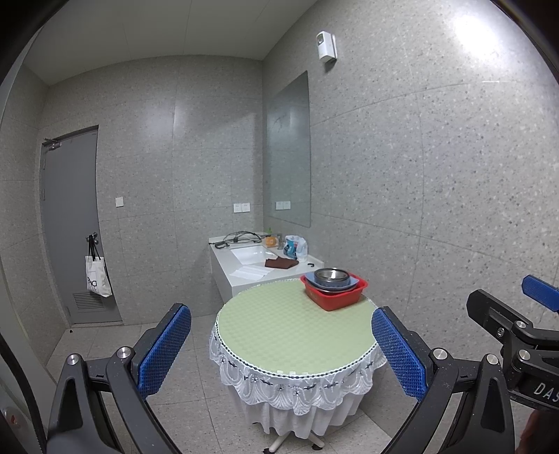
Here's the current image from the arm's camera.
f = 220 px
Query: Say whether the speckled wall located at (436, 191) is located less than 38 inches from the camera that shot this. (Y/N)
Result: Y
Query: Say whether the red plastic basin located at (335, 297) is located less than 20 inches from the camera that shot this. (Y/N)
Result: N
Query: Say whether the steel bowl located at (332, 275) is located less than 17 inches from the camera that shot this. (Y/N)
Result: N
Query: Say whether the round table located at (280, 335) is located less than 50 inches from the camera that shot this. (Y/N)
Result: Y
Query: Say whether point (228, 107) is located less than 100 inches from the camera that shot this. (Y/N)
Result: Y
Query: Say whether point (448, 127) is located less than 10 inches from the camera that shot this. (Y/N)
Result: N
